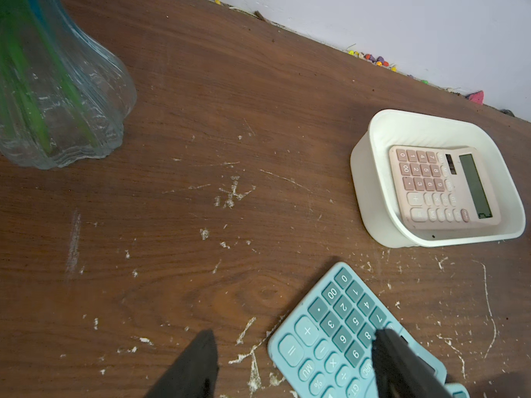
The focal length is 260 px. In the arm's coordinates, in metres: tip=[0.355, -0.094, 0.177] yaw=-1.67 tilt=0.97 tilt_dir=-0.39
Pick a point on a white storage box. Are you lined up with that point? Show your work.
White storage box: pixel (395, 128)
Where the gripper would land if it went straight down: (224, 334)
Gap right in the picture ≈ 0.195 m
Gap up in the picture ≈ 0.232 m
Picture right, in the arm's axes = (cos(yaw), sin(yaw)) = (cos(-1.67), sin(-1.67)) = (-0.099, -0.995)
Picture up, in the arm's axes = (-sin(yaw), cos(yaw)) = (0.995, -0.099)
Move = gap right * picture right + gap up * picture up = 0.195 * (-0.099, -0.995) + 0.232 * (0.995, -0.099) = (0.212, -0.217) m
New position = tip + move = (0.355, -0.094) + (0.212, -0.217) = (0.567, -0.311) m
Distance to move = sqrt(0.212^2 + (-0.217)^2) = 0.303 m
Lined up (within 0.02 m)? 0.303 >= 0.02, so no
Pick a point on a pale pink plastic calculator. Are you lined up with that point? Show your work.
Pale pink plastic calculator: pixel (447, 198)
Where the gripper would land if it went straight down: (224, 334)
Gap right in the picture ≈ 0.282 m
Gap up in the picture ≈ 0.156 m
Picture right, in the arm's axes = (cos(yaw), sin(yaw)) = (cos(-1.67), sin(-1.67)) = (-0.099, -0.995)
Picture up, in the arm's axes = (-sin(yaw), cos(yaw)) = (0.995, -0.099)
Move = gap right * picture right + gap up * picture up = 0.282 * (-0.099, -0.995) + 0.156 * (0.995, -0.099) = (0.127, -0.296) m
New position = tip + move = (0.355, -0.094) + (0.127, -0.296) = (0.482, -0.390) m
Distance to move = sqrt(0.127^2 + (-0.296)^2) = 0.322 m
Lined up (within 0.02 m)? 0.322 >= 0.02, so no
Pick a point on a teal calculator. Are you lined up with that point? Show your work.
Teal calculator: pixel (319, 347)
Where the gripper would land if it went straight down: (224, 334)
Gap right in the picture ≈ 0.083 m
Gap up in the picture ≈ -0.011 m
Picture right, in the arm's axes = (cos(yaw), sin(yaw)) = (cos(-1.67), sin(-1.67)) = (-0.099, -0.995)
Picture up, in the arm's axes = (-sin(yaw), cos(yaw)) = (0.995, -0.099)
Move = gap right * picture right + gap up * picture up = 0.083 * (-0.099, -0.995) + (-0.011) * (0.995, -0.099) = (-0.019, -0.081) m
New position = tip + move = (0.355, -0.094) + (-0.019, -0.081) = (0.336, -0.175) m
Distance to move = sqrt((-0.019)^2 + (-0.081)^2) = 0.083 m
Lined up (within 0.02 m)? 0.083 >= 0.02, so no
